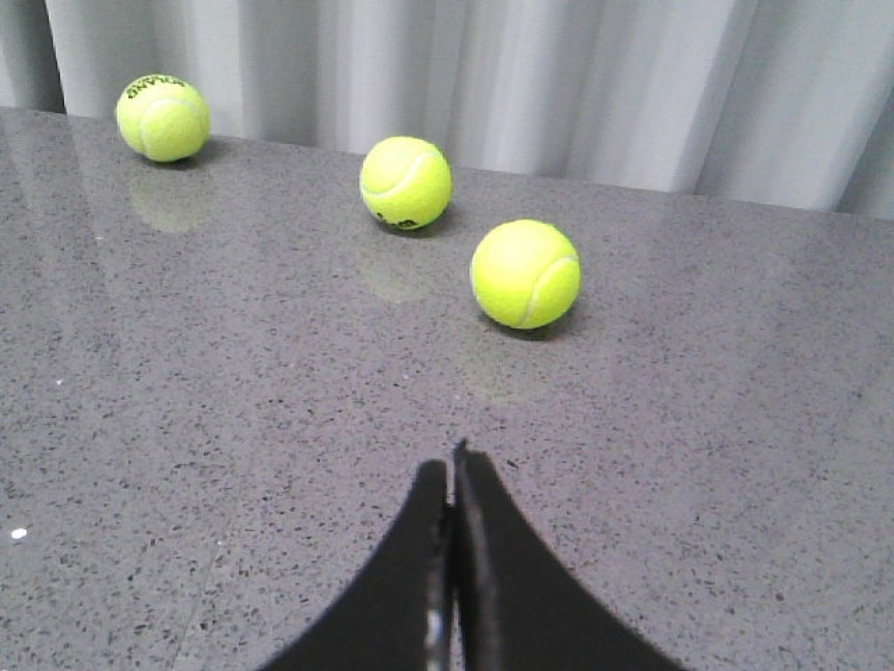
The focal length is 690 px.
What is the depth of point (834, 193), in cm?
64.2
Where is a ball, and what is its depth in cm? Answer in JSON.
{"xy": [162, 115], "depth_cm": 52.2}
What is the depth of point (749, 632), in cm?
27.6
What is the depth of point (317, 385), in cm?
36.4
